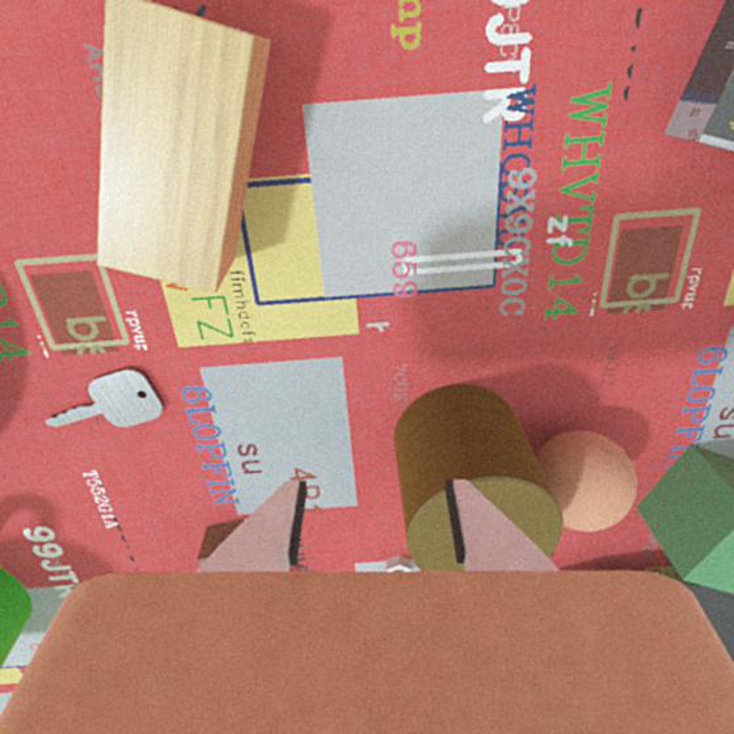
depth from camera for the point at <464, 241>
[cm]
19.7 centimetres.
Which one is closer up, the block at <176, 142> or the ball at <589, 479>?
The block.
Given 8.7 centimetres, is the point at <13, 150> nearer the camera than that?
No.
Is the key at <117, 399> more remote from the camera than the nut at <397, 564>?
No.
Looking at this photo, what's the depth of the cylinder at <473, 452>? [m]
0.189 metres.
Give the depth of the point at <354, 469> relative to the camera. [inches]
9.9 inches.
